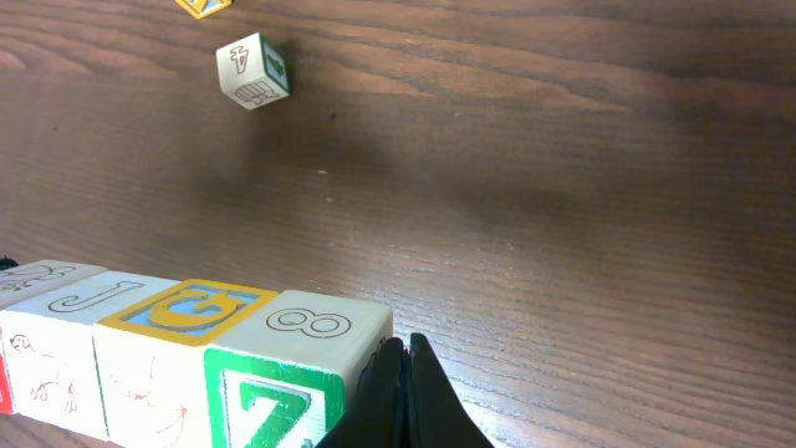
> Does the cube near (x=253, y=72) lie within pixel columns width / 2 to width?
no
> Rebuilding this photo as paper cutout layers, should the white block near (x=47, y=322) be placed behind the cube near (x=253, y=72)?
no
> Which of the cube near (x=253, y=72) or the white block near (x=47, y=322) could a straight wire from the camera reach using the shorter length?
the white block
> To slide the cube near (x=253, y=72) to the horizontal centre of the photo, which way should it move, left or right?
right
